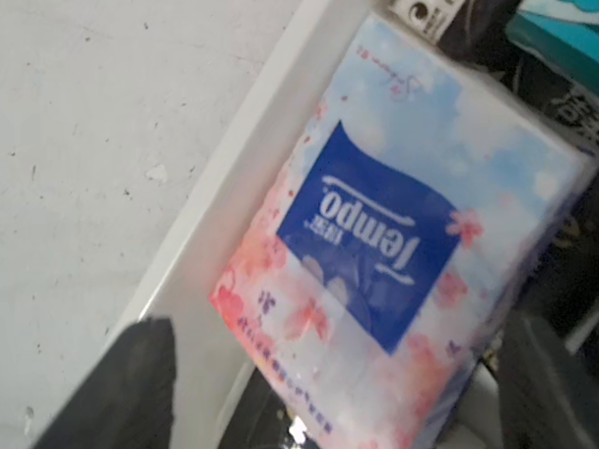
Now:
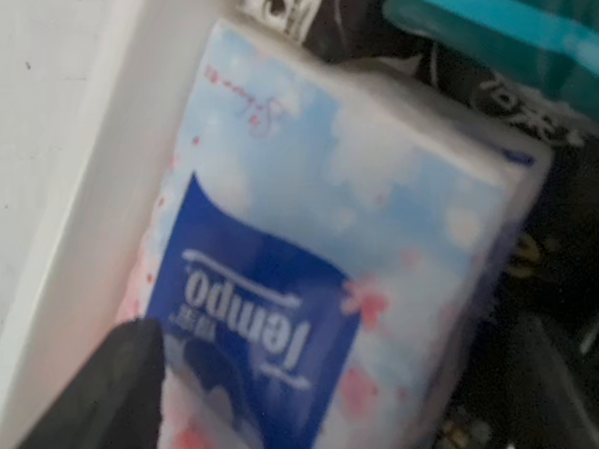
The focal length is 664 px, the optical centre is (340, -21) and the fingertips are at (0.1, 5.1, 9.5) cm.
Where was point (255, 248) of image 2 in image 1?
[384, 180]
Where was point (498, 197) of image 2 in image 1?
[572, 170]
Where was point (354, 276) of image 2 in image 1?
[460, 208]
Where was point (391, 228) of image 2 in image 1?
[493, 179]
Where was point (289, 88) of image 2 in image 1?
[425, 70]
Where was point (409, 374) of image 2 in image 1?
[491, 282]
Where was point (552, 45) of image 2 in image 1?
out of view
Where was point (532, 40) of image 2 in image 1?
out of view
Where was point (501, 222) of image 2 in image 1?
[570, 189]
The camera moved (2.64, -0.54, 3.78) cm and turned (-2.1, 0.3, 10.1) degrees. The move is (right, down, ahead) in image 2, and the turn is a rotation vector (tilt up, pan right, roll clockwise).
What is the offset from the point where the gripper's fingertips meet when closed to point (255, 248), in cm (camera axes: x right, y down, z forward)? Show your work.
Same point in image 1: (384, 180)
Lens distortion: small
Without the rotation = (384, 180) rotated by (2.1, -0.3, -10.1) degrees = (412, 143)
Parallax in x = 412 - 255 = 157 px
Pixels from centre = 412 - 340 = 72 px
Depth = (focal length * move right - pixels from centre * move ahead) / parallax = (664 * 2.64 - 72 * 3.78) / 157 = (1752.96 - 272.16) / 157 = 1480.8 / 157 = 9.4 cm
Right of the camera ~ -1.2 cm
Down from the camera ~ 3.6 cm
From the fingertips = (right, down, depth) - fingertips = (-1.2, 3.6, 9.4) - (0.1, 5.1, 9.5) = (-1.3, -1.5, -0.1) cm
Between the fingers? maybe
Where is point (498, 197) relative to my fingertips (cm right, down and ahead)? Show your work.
Same point in image 1: (572, 170)
Lens distortion: small
Without the rotation = (572, 170) rotated by (2.1, -0.3, -10.1) degrees = (594, 101)
Parallax in x = 594 - 498 = 96 px
Pixels from centre = 594 - 340 = 254 px
Depth = (focal length * move right - pixels from centre * move ahead) / parallax = (664 * 2.64 - 254 * 3.78) / 96 = (1752.96 - 960.12) / 96 = 792.84 / 96 = 8.3 cm
Right of the camera ~ 2.0 cm
Down from the camera ~ 2.5 cm
From the fingertips = (right, down, depth) - fingertips = (2.0, 2.5, 8.3) - (0.1, 5.1, 9.5) = (1.9, -2.6, -1.2) cm
Between the fingers? no
